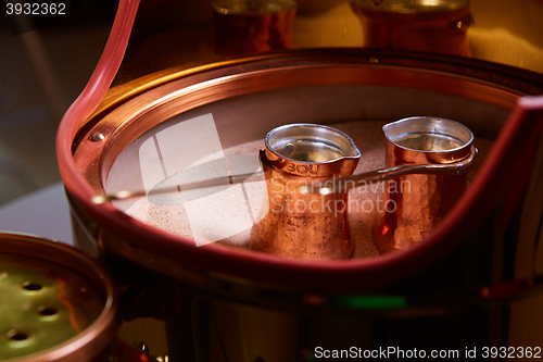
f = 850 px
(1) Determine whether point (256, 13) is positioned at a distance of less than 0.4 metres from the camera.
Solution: No.
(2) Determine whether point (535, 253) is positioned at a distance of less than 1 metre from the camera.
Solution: Yes.
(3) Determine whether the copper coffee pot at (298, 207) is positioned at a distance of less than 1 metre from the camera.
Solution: Yes.
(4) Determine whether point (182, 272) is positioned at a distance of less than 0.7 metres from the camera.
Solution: Yes.
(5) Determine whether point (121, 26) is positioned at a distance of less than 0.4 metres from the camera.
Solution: No.
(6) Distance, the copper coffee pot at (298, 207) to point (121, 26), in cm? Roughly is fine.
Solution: Estimated: 20 centimetres.
